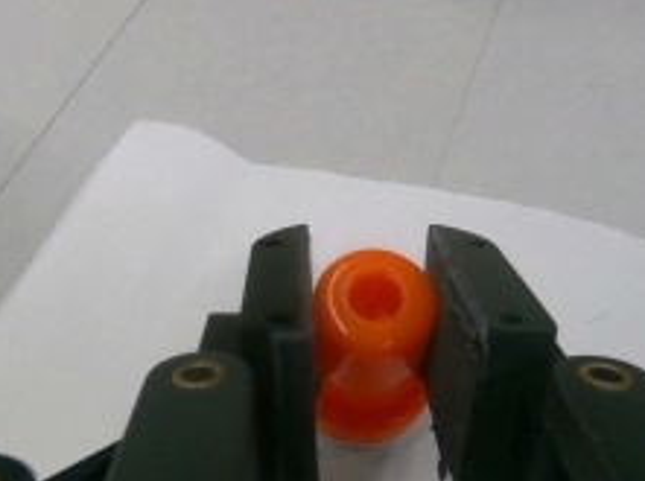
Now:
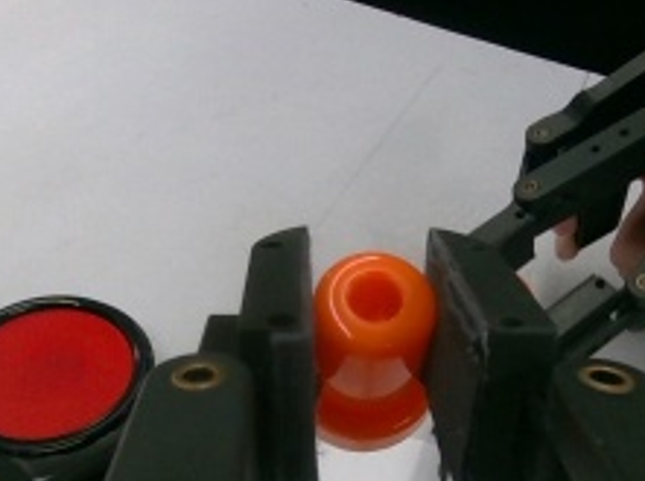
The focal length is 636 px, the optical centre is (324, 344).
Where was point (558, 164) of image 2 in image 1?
moved
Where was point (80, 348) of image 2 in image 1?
out of view
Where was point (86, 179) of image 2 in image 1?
out of view
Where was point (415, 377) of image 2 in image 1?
on the gripper
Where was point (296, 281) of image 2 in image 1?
on the gripper
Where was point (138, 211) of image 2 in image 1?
out of view
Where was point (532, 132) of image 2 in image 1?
moved
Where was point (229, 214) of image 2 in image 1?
out of view
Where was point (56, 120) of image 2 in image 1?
out of view
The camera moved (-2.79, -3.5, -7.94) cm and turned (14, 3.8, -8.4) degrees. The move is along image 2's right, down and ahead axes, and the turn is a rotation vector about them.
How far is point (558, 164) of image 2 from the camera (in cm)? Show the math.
Same point in image 1: it moved, so can't triangulate
Depth by eye ≈ 19.2 cm
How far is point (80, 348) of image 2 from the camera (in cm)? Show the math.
Same point in image 1: out of view, so can't triangulate
Depth by eye ≈ 22.0 cm
